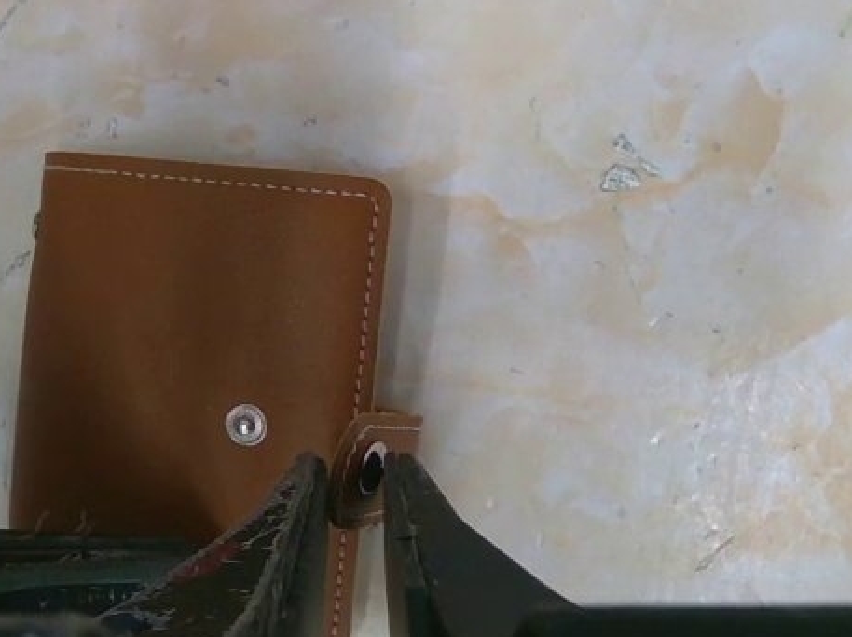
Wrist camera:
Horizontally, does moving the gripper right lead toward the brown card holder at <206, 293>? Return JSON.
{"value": false}
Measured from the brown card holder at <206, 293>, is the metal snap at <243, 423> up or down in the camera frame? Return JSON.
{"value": "down"}
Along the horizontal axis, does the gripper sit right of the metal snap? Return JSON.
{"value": true}
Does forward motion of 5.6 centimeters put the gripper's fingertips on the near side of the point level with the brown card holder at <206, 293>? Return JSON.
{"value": false}
